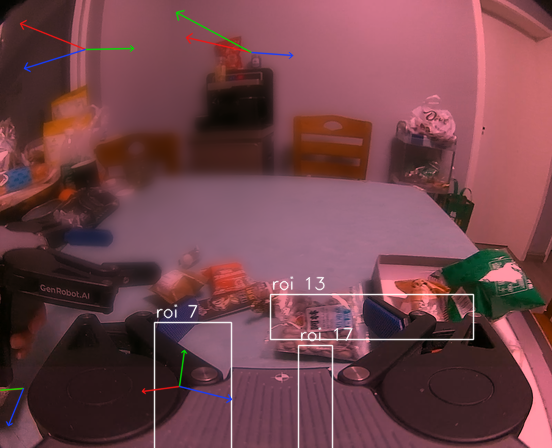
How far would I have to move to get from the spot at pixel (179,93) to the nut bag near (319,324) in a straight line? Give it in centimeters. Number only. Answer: 171.6
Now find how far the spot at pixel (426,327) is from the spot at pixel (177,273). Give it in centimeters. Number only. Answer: 26.8
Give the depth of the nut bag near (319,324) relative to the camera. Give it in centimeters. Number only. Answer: 23.4
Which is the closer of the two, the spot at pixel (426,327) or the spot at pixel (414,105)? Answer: spot at pixel (426,327)
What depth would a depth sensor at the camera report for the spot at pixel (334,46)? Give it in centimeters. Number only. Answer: 114.8
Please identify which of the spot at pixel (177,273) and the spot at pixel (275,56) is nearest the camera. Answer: spot at pixel (177,273)
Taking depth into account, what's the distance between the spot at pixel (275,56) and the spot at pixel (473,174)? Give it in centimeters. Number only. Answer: 147.0
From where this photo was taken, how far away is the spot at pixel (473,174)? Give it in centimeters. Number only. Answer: 133.1
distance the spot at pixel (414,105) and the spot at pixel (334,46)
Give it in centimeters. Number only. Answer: 57.9
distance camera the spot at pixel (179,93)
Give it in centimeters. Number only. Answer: 141.7
